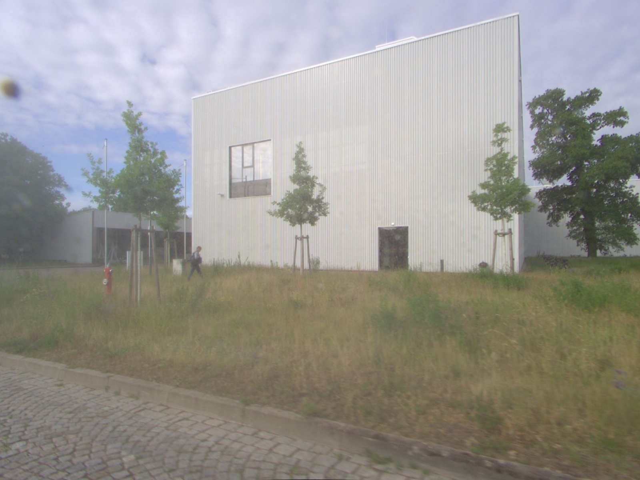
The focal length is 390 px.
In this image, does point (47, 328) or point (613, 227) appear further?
point (613, 227)

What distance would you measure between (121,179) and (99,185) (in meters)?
0.52

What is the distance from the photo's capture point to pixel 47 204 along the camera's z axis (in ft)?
141

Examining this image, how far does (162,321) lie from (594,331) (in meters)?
7.28

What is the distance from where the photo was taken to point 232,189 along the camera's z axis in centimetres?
3270

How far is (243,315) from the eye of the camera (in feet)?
24.8

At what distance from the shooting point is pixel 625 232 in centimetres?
5121

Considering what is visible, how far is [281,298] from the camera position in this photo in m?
9.82

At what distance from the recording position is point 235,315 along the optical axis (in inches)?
329

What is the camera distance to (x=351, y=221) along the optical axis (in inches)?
1072

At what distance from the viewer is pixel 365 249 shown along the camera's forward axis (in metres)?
26.7

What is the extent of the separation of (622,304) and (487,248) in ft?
52.1

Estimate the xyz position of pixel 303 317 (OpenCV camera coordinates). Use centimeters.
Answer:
(-35, 151, 793)

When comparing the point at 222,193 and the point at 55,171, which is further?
the point at 55,171

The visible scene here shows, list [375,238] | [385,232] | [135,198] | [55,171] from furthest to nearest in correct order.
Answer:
[55,171]
[385,232]
[375,238]
[135,198]

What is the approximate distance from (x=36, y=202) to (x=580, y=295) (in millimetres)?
47375

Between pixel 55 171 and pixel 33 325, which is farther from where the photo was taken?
pixel 55 171

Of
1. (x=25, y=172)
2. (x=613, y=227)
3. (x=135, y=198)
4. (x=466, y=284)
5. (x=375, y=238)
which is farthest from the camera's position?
(x=613, y=227)

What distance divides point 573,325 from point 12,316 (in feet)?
36.4

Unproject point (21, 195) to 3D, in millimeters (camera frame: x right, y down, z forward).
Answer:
(-27382, -3978, 35299)

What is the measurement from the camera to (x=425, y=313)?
248 inches

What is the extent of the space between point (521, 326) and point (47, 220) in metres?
48.1

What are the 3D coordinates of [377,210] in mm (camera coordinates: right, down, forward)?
(3850, -1878, 26369)
